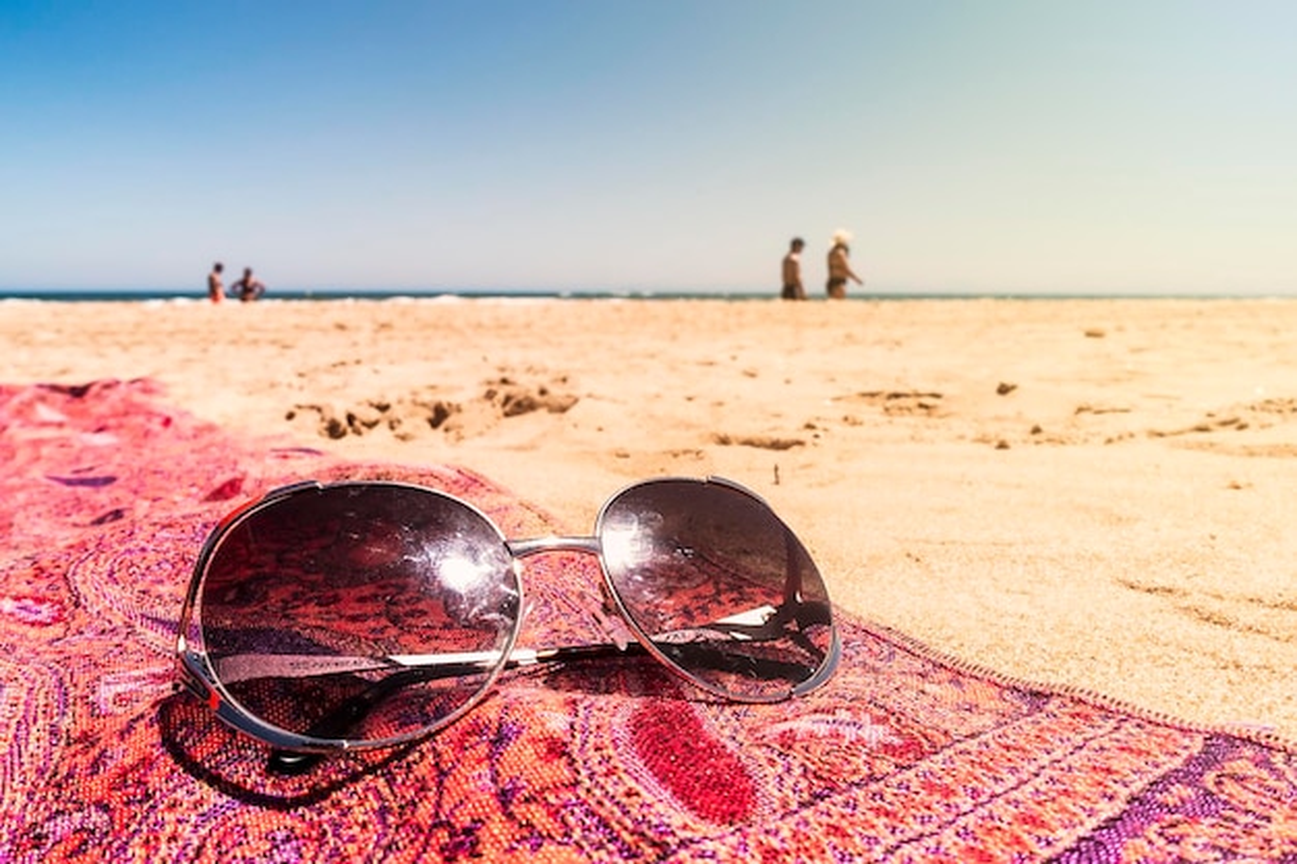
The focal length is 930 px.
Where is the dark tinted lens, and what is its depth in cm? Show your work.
Location: (357, 612)
Opposite edges: (204, 624), (519, 599)
Span in pixels = √((519 - 204)² + (624 - 599)²) = 316 px
Actual span ≈ 6.7 cm
Distance = focal length × actual span / span in pixels = 930 × 6.7 / 316 = 19.7 cm
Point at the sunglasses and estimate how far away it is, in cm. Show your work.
Location: (456, 603)
Opposite edges: (183, 628), (823, 585)
Span in pixels = √((823 - 183)² + (628 - 585)²) = 641 px
Actual span ≈ 14.1 cm
Distance = focal length × actual span / span in pixels = 930 × 14.1 / 641 = 20.5 cm
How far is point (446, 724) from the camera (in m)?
0.173
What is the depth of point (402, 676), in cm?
19.0
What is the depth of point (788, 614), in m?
0.234
